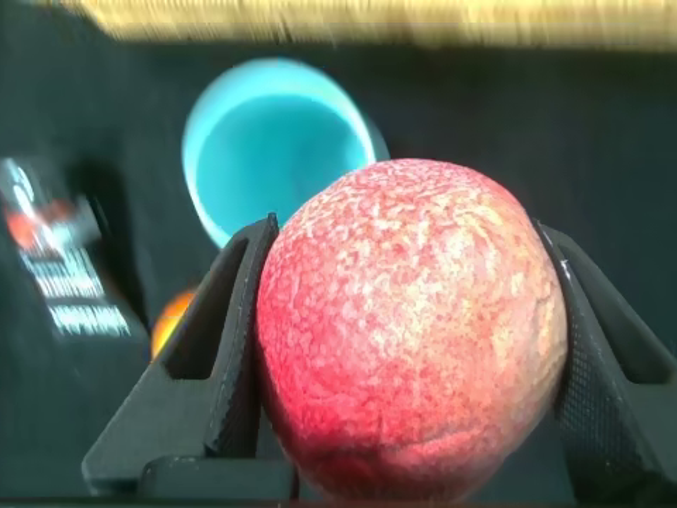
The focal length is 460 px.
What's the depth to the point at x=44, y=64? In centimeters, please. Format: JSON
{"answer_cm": 30.9}
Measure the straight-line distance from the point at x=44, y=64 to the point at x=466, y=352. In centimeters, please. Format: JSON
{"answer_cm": 34.8}
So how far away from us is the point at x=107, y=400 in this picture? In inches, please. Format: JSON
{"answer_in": 13.7}
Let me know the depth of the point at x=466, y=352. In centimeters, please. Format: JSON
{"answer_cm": 6.9}
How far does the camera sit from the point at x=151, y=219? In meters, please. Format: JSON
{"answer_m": 0.311}
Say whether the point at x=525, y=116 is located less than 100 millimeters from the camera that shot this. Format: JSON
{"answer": false}
